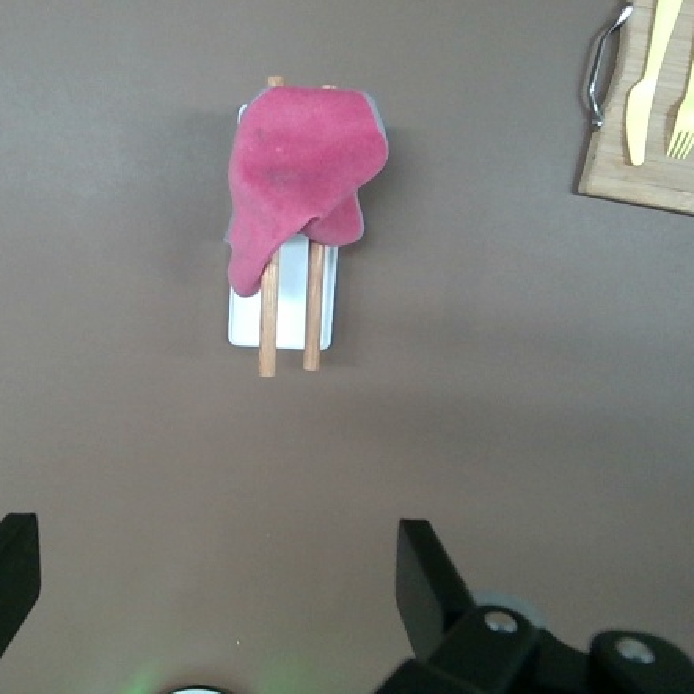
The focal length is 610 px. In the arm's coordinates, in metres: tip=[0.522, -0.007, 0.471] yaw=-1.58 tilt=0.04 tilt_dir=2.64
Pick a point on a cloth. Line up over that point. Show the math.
Cloth: at (310, 145)
Going straight down, the gripper lands at: (256, 329)
Error right in the image ≈ 0.049 m
Error up in the image ≈ 0.161 m
Image right, in the arm's axes = (cos(yaw), sin(yaw)) = (cos(-1.58), sin(-1.58)) = (-0.009, -1.000)
Image up, in the arm's axes = (-sin(yaw), cos(yaw)) = (1.000, -0.009)
Move = error right * image right + error up * image up = 0.049 * (-0.009, -1.000) + 0.161 * (1.000, -0.009) = (0.161, -0.050) m
Target = tip + move = (0.522, -0.007) + (0.161, -0.050) = (0.683, -0.057) m
Distance to move = sqrt(0.161^2 + (-0.050)^2) = 0.169 m
Lined up already (within 0.02 m)? 0.169 >= 0.02, so no
